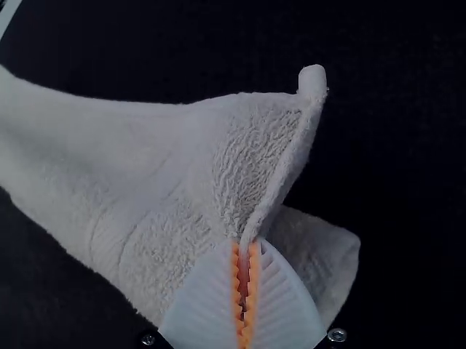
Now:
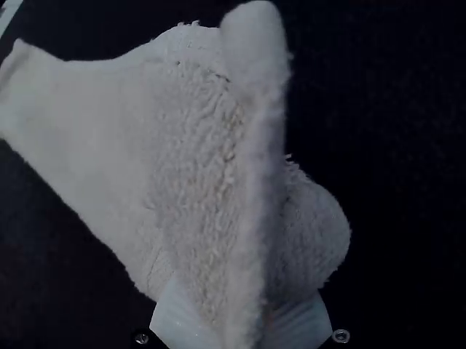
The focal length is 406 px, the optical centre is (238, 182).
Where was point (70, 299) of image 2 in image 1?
[59, 313]
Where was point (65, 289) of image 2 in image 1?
[54, 305]
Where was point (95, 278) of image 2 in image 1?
[77, 291]
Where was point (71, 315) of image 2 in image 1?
[62, 329]
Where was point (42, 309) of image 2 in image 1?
[39, 327]
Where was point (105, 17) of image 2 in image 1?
[64, 49]
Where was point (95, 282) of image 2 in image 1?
[78, 295]
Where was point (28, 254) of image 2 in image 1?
[21, 278]
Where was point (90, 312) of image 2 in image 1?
[77, 323]
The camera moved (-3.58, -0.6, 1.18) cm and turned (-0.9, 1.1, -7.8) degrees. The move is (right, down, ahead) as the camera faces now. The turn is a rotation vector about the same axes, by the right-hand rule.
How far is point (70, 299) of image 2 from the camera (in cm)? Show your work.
Same point in image 1: (59, 313)
Lens distortion: too large to triangulate
Estimated depth ≈ 25.8 cm
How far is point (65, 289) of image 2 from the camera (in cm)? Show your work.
Same point in image 1: (54, 305)
Lens distortion: too large to triangulate
Estimated depth ≈ 26.3 cm
